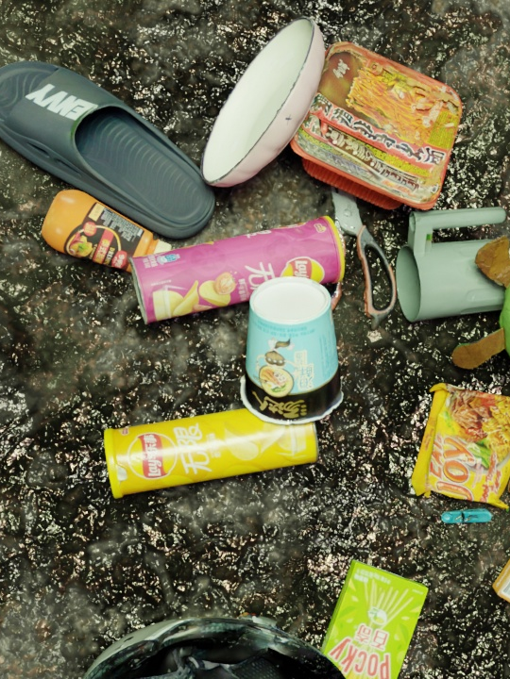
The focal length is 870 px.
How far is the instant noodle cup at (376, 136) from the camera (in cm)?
92.2
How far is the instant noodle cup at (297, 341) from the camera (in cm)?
86.9
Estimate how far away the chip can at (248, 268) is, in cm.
88.8
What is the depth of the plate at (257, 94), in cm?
88.1
